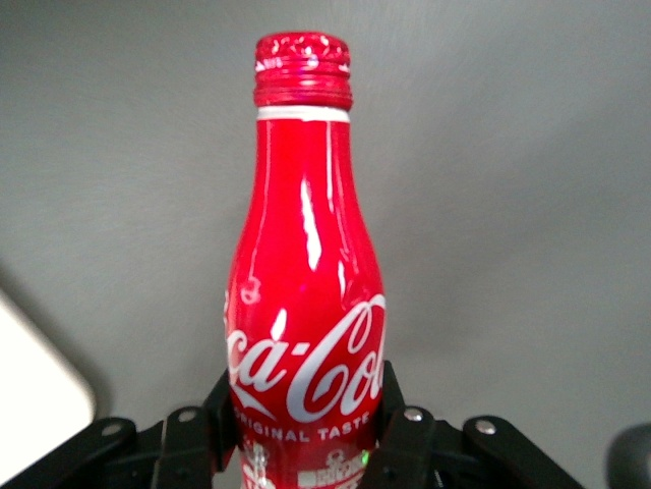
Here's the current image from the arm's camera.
distance from the coke bottle near (x=305, y=306) to point (x=445, y=303) = 20.7 cm
the coke bottle near (x=305, y=306) z distance from camera = 9.6 cm
point (x=256, y=455) depth estimate = 11.3 cm
depth to point (x=301, y=310) = 9.6 cm
distance camera to point (x=535, y=79) = 25.6 cm
